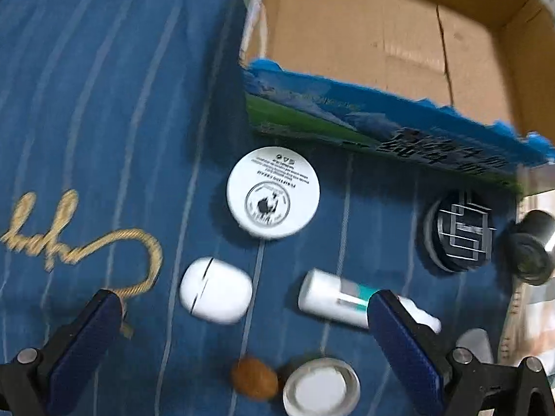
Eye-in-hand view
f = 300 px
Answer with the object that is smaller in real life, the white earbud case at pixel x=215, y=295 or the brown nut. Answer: The brown nut.
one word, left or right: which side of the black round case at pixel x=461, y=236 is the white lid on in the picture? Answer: Left.
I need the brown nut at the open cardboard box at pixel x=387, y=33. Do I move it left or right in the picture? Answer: Right.
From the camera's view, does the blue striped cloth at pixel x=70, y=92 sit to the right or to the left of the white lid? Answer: Left.
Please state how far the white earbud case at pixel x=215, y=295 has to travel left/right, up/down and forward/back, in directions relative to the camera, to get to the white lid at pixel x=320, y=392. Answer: Right 8.6 cm, down 8.4 cm, back 2.3 cm.
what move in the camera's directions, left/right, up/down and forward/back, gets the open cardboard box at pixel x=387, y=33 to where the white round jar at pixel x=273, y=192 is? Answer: Left 14.6 cm, down 18.9 cm, back 5.3 cm.
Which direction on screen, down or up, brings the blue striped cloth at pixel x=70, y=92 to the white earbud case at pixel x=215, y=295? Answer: Down.
